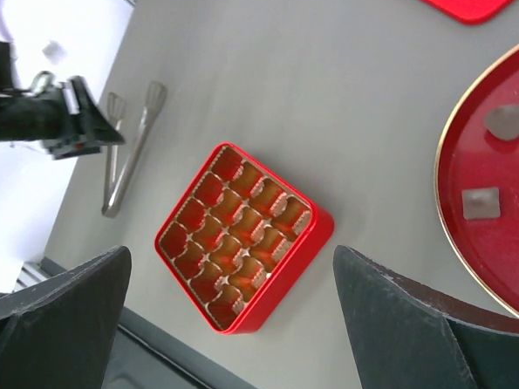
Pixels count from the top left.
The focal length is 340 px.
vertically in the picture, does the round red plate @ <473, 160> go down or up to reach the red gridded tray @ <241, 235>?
down
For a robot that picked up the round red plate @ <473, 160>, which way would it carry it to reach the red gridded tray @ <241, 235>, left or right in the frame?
left
